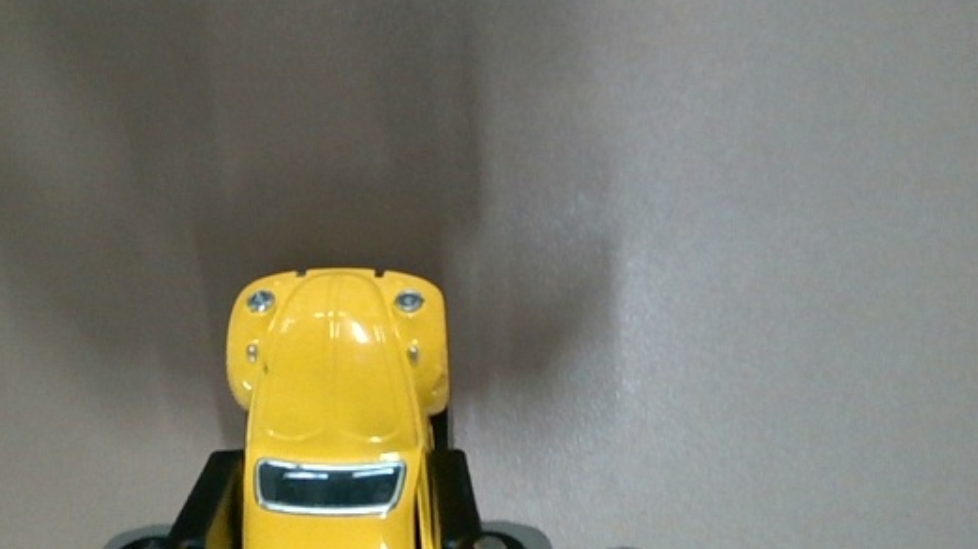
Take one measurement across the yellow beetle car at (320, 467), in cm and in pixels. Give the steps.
Actual size ≈ 3.1 cm
Edge pixels: (246, 467), (424, 467)
Apparent size = 424 − 246 = 178 px
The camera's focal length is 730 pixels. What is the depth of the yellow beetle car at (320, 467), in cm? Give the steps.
Depth = focal length × actual size ÷ apparent size = 730 × 3.1 ÷ 178 = 12.7 cm
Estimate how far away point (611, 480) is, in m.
0.164
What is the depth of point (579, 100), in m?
0.152
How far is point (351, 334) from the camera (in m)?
0.134
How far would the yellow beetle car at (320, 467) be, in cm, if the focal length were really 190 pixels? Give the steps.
Depth = focal length × actual size ÷ apparent size = 190 × 3.1 ÷ 178 = 3.3 cm
